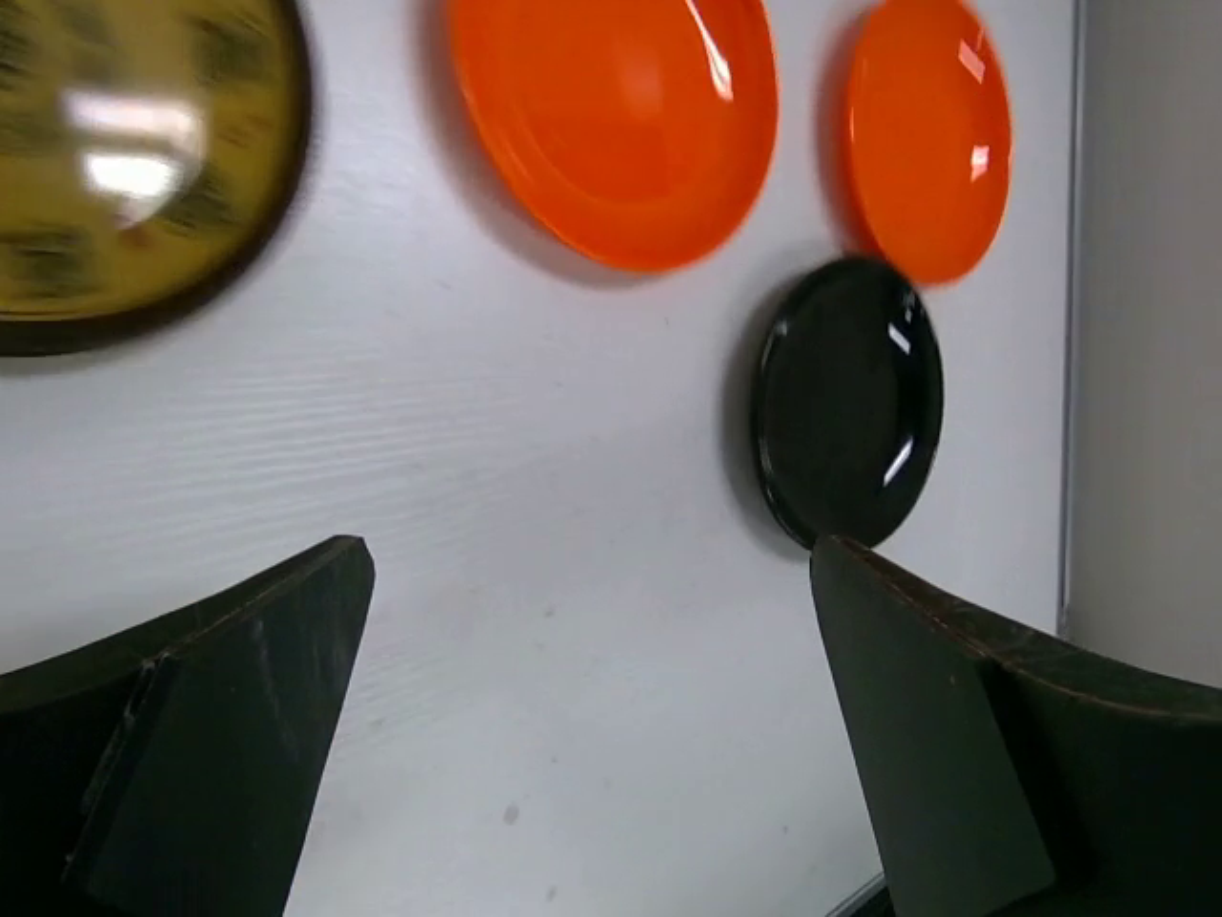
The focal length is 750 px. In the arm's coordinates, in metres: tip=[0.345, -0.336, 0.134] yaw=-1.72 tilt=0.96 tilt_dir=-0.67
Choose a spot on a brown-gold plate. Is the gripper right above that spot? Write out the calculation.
Brown-gold plate: pixel (96, 213)
Where the gripper would land: (387, 490)
Gap right in the picture ≈ -0.076 m
Gap up in the picture ≈ 0.079 m
Picture right, in the arm's axes = (cos(yaw), sin(yaw)) = (cos(-1.72), sin(-1.72)) = (-0.149, -0.989)
Picture up, in the arm's axes = (-sin(yaw), cos(yaw)) = (0.989, -0.149)
Move = gap right × picture right + gap up × picture up = -0.076 × (-0.149, -0.989) + 0.079 × (0.989, -0.149) = (0.089, 0.063) m
New position = tip + move = (0.345, -0.336) + (0.089, 0.063) = (0.434, -0.273) m
Distance to move = √(0.089² + 0.063²) = 0.109 m
Lined up (within 0.02 m)? 0.109 ≥ 0.02, so no
